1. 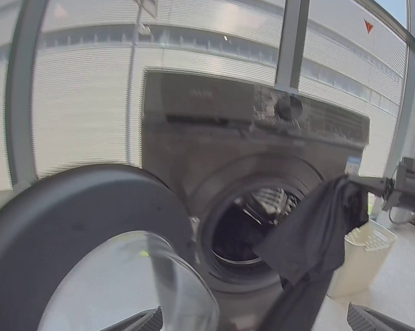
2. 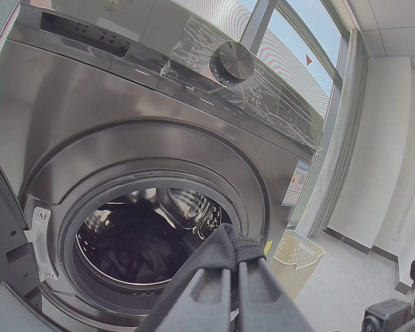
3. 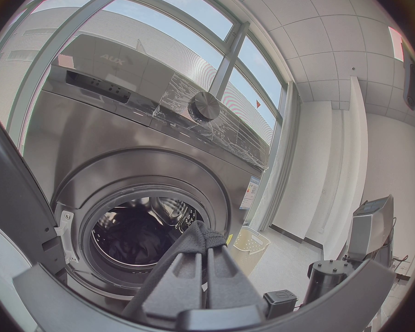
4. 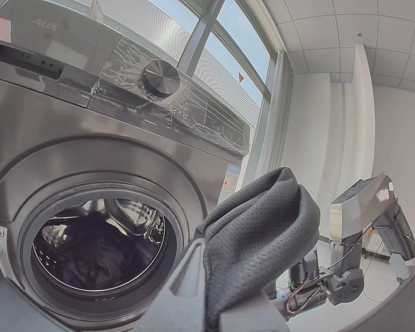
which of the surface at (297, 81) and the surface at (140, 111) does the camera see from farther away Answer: surface at (297, 81)
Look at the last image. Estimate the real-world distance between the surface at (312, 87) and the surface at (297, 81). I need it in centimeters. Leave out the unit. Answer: 31.1
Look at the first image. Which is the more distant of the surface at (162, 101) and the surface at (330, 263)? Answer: surface at (162, 101)
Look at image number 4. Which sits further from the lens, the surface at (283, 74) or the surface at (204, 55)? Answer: surface at (283, 74)
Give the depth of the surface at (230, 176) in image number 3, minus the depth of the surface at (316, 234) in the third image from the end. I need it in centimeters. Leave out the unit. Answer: -141.7
